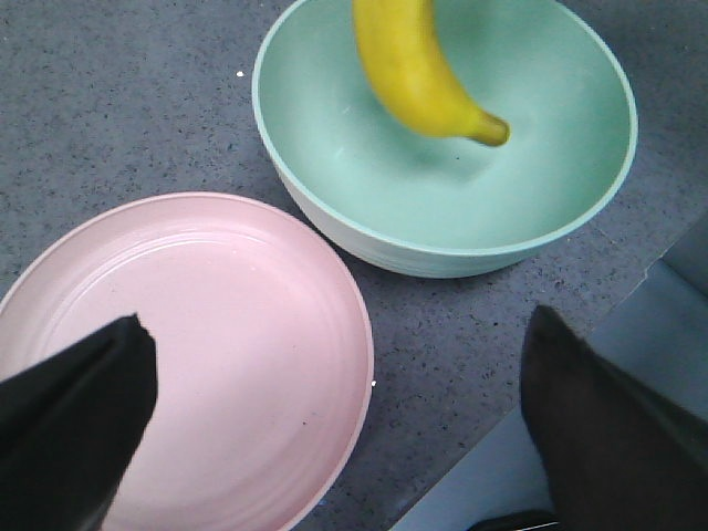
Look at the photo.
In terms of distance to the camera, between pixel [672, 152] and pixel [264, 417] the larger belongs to pixel [672, 152].
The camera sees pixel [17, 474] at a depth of 6.3 centimeters.
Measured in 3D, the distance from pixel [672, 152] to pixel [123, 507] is 40.6 centimeters.
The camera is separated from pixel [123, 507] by 25.9 centimeters.
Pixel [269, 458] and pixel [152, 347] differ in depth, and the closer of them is pixel [152, 347].
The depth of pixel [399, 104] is 27.1 centimeters.
